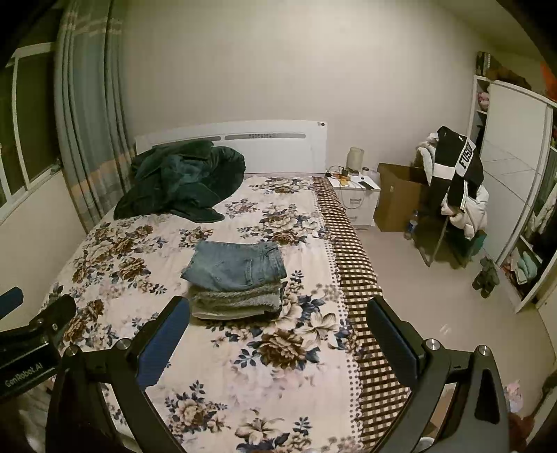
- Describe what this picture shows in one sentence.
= A bedroom seen past black robotic gripper parts, with a folded stack of clothes and a dark bundled garment on a bed with a floral cover, a small white nightstand beside it, and a wardrobe with open shelves on the right.
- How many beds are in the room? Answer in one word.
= One
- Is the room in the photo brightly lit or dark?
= The room is fairly brightly lit, though the corners of the image are dark.
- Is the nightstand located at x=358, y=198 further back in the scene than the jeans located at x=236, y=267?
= yes
